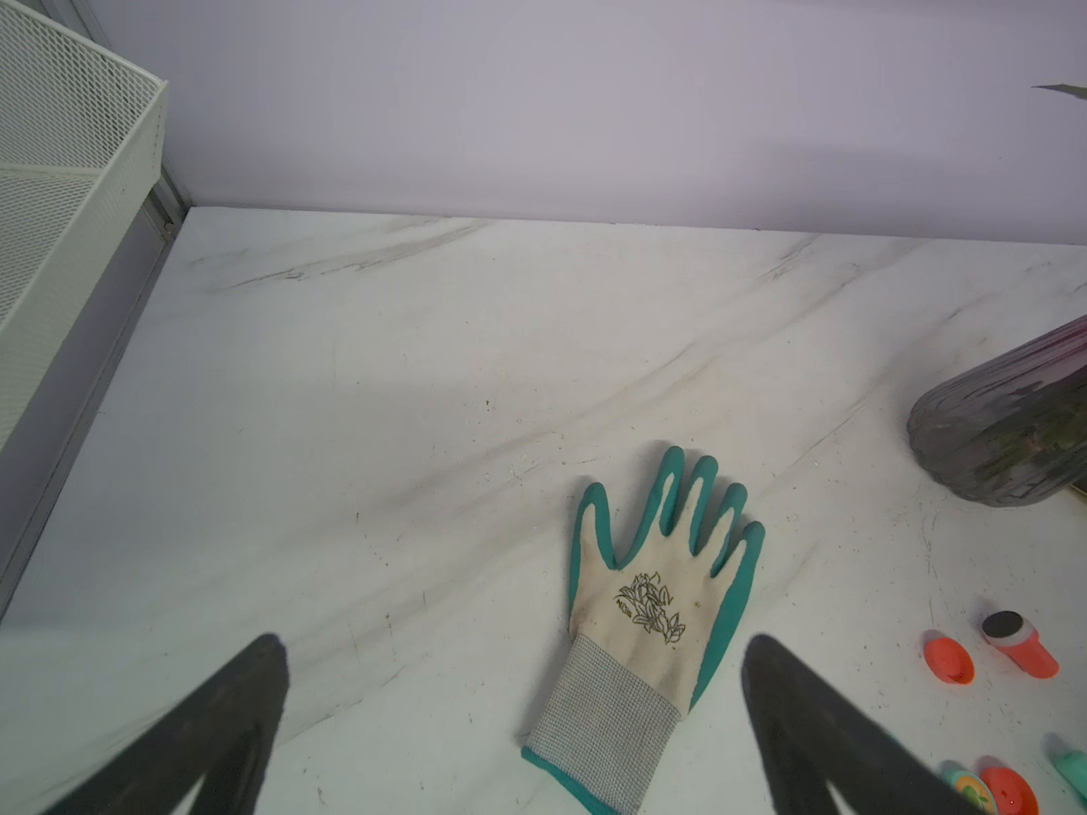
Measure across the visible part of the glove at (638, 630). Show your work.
True size ~ 10.0 cm
Edge pixels: (570, 613), (723, 653)
Size in pixels = sqrt((723 - 570)**2 + (653 - 613)**2) = 158 px
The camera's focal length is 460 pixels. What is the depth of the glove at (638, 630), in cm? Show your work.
Depth = focal length * true size / size in pixels = 460 * 10.0 / 158 = 29.1 cm
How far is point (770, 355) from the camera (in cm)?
43.5
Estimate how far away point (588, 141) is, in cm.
45.9
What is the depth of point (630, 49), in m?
0.400
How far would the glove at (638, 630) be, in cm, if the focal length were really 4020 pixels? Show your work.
Depth = focal length * true size / size in pixels = 4020 * 10.0 / 158 = 254.4 cm
